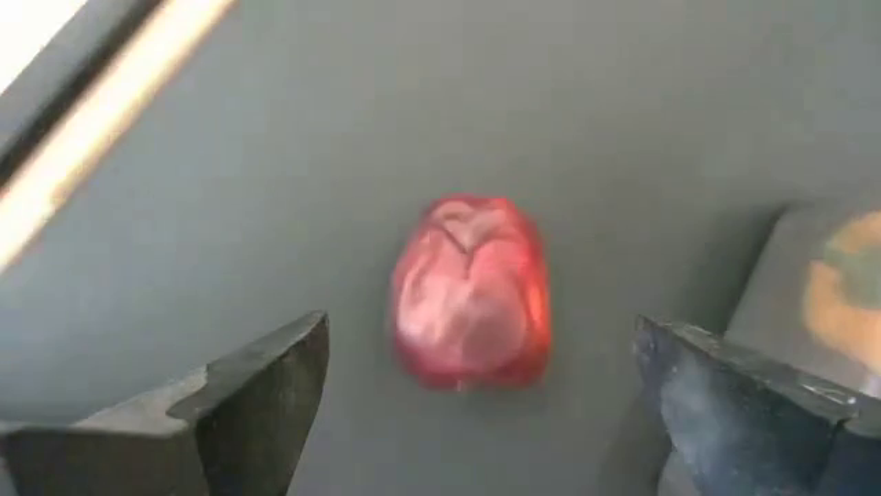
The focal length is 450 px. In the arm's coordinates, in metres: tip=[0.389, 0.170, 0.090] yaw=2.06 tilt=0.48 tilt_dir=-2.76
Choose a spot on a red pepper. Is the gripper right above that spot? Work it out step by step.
Red pepper: pixel (470, 291)
Spot straight below the gripper: (470, 326)
Offset right in the image ≈ -0.001 m
Offset up in the image ≈ 0.012 m
Image right, in the arm's axes = (cos(yaw), sin(yaw)) = (cos(2.06), sin(2.06)) = (-0.470, 0.883)
Image up, in the arm's axes = (-sin(yaw), cos(yaw)) = (-0.883, -0.470)
Move = offset right * image right + offset up * image up = -0.001 * (-0.470, 0.883) + 0.012 * (-0.883, -0.470) = (-0.010, -0.007) m
Goal = tip + move = (0.389, 0.170) + (-0.010, -0.007) = (0.379, 0.163) m
Distance to move = sqrt((-0.010)^2 + (-0.007)^2) = 0.012 m
Lined up (within 0.02 m)? 0.012 < 0.02, so yes
